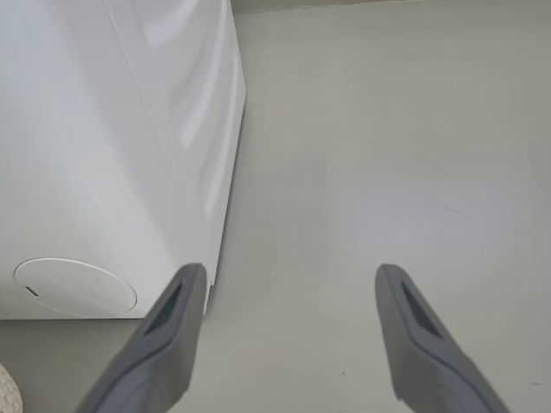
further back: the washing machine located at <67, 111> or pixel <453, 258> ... Pixel <453, 258>
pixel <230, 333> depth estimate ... 41.3 centimetres
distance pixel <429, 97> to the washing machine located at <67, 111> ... 53.5 centimetres
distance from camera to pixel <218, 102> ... 47.1 centimetres
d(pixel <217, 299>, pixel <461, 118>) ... 40.8 centimetres
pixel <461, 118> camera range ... 58.8 centimetres
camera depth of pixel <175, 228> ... 33.0 centimetres
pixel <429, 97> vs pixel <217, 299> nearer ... Pixel <217, 299>
